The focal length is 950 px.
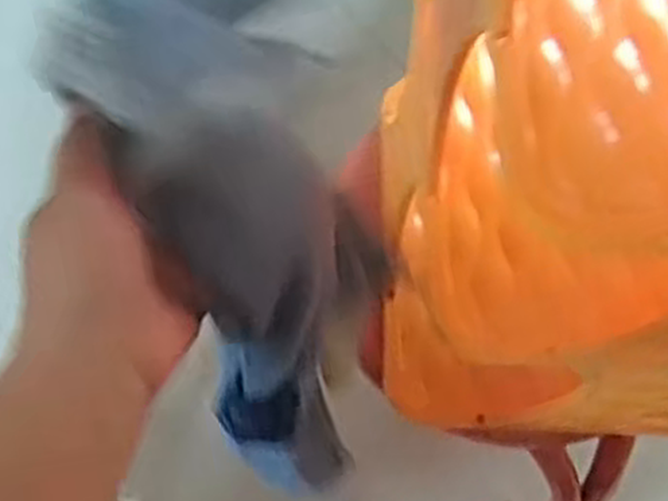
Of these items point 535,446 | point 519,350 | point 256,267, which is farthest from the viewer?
point 535,446

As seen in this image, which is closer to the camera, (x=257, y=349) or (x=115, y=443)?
(x=115, y=443)

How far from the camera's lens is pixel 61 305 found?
33.2cm

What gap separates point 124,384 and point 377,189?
350 mm

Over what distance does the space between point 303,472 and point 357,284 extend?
0.296ft

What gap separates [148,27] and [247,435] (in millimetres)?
183

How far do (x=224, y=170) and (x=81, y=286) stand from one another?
70 millimetres

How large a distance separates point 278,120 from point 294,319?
0.083 meters

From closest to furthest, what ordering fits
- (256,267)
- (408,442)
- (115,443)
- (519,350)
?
(115,443) → (256,267) → (519,350) → (408,442)

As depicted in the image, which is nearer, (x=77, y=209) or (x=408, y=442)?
(x=77, y=209)

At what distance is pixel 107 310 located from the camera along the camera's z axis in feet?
1.118

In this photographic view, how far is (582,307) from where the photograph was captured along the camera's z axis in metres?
0.488

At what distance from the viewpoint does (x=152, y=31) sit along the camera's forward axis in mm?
342

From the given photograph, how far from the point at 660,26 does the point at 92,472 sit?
0.284 meters

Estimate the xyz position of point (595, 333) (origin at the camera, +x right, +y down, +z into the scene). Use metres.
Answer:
(0.131, 0.042, 0.486)

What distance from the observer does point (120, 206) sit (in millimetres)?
358

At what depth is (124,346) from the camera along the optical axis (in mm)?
342

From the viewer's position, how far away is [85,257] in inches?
13.46

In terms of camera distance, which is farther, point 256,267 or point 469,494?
point 469,494

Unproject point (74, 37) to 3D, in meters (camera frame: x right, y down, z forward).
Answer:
(-0.093, -0.076, 0.337)

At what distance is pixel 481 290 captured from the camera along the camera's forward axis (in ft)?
1.607

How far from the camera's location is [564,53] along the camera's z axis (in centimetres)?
38.9

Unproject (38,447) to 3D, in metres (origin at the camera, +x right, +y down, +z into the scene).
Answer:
(-0.100, 0.067, 0.313)
